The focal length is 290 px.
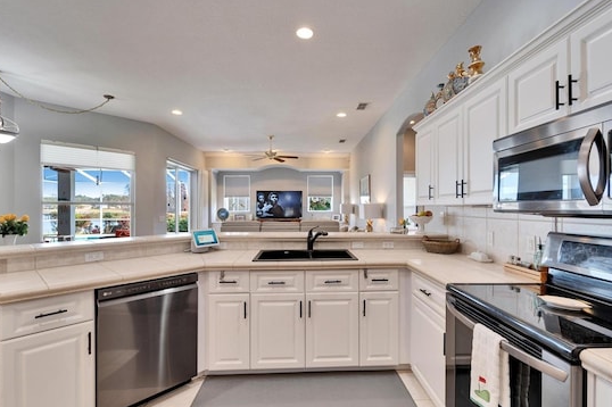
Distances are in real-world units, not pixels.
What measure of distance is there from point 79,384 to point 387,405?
191cm

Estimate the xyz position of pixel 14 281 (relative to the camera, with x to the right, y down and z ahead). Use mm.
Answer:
(-1677, 453, 1767)

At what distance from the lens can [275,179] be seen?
10067 mm

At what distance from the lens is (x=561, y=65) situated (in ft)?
3.97

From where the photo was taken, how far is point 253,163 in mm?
9348

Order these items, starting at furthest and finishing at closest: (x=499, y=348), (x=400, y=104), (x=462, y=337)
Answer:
(x=400, y=104) > (x=462, y=337) > (x=499, y=348)

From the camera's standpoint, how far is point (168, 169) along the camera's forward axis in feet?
23.5

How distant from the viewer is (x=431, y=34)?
2724mm

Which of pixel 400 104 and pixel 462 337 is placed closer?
pixel 462 337

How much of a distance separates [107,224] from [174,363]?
4.33m

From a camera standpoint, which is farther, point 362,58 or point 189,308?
point 362,58

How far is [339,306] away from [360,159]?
218 inches

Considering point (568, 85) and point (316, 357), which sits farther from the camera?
point (316, 357)

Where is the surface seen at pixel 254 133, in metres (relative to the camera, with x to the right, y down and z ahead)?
(-1.14, -1.56, 6.68)

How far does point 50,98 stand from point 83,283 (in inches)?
166

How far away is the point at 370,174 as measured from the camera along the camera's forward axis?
6.15 metres

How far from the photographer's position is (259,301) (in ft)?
7.44

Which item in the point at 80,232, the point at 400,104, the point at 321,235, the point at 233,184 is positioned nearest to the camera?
the point at 321,235

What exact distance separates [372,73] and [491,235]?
2350 millimetres

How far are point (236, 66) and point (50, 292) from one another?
279 cm

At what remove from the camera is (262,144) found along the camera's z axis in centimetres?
785

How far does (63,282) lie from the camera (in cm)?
173

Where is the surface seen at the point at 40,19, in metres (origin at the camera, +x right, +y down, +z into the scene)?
(-2.26, -1.57, 2.68)
